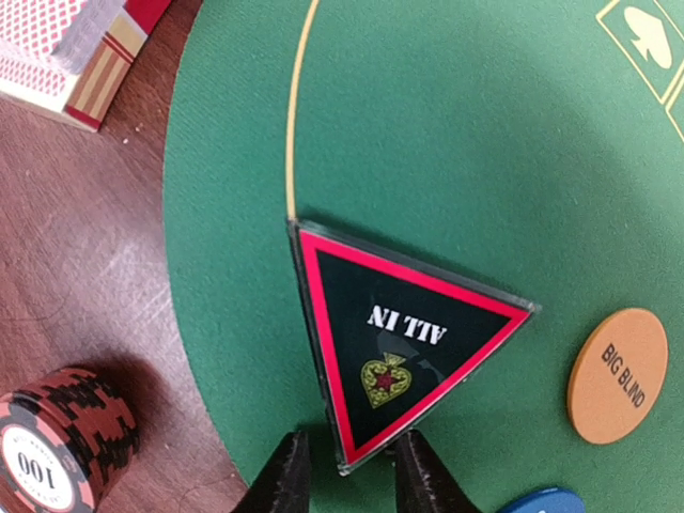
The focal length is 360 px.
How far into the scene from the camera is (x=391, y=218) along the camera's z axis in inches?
3.65

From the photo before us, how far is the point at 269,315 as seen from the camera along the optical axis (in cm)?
9.2

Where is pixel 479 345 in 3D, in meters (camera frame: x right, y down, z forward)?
(0.033, 0.023, 0.086)

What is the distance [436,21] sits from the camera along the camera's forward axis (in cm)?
9.2

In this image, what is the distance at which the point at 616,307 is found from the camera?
0.096 meters

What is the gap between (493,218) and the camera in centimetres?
9.4

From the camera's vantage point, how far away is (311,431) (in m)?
0.093

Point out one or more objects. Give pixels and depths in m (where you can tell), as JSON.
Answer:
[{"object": "green mat", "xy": [450, 128], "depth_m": 0.093}, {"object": "orange disc", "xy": [619, 374], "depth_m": 0.094}, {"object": "blue disc", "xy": [540, 500]}, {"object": "red-black triangle marker", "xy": [401, 343], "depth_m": 0.085}]

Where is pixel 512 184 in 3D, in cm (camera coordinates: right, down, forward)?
(4.7, -2.0, 9.4)

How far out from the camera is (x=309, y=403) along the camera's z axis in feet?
0.304

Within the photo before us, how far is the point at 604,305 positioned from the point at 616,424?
4.6 centimetres

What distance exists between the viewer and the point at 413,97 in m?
0.092

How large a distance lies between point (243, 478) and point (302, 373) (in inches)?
1.67

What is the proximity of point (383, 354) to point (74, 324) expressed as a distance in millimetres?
96

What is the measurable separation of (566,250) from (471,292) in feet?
0.126
